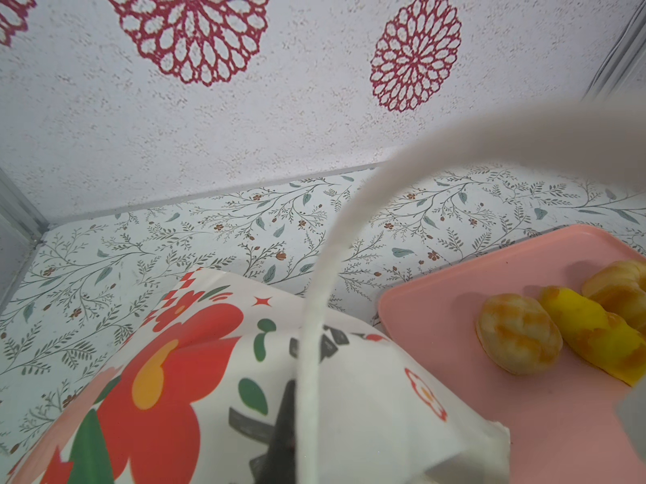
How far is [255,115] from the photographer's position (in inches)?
18.86

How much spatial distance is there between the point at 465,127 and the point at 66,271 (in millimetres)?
801

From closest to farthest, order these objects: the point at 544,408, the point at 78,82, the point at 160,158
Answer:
1. the point at 544,408
2. the point at 78,82
3. the point at 160,158

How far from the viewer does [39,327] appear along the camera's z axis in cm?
33.1

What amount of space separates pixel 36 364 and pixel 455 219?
2.014ft

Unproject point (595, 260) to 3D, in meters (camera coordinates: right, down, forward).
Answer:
(0.385, 0.024, 0.415)

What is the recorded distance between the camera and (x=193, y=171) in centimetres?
51.0

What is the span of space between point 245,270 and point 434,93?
49.0cm

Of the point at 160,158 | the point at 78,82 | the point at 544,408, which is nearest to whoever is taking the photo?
the point at 544,408

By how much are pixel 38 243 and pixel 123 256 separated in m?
0.173

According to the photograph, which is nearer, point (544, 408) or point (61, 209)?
point (544, 408)

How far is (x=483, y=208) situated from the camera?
491 mm

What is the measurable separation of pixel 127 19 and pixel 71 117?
17.0 centimetres

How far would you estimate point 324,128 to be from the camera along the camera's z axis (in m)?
0.534

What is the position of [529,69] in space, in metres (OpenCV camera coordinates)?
(0.416, -0.327, 0.581)

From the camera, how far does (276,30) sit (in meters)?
0.407

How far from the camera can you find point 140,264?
0.401 metres

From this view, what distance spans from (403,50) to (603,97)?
0.500m

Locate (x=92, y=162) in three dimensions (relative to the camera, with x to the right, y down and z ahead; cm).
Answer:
(-40.3, -13.0, 44.6)

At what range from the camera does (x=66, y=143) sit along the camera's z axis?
0.415m

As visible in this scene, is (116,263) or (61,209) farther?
(61,209)

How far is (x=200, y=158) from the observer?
19.65 inches
